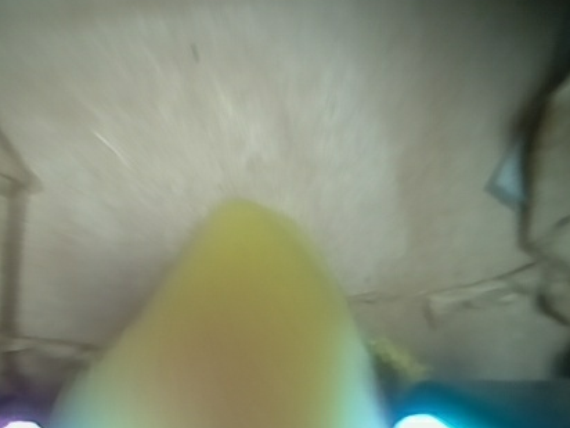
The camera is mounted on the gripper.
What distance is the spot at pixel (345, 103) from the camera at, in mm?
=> 94 mm.
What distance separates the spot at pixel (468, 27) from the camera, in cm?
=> That's 10.1 cm.
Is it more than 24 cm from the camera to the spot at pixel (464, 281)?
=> No.
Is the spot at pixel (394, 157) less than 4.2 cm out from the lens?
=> No.
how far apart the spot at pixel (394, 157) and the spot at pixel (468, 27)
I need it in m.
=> roughly 0.032 m
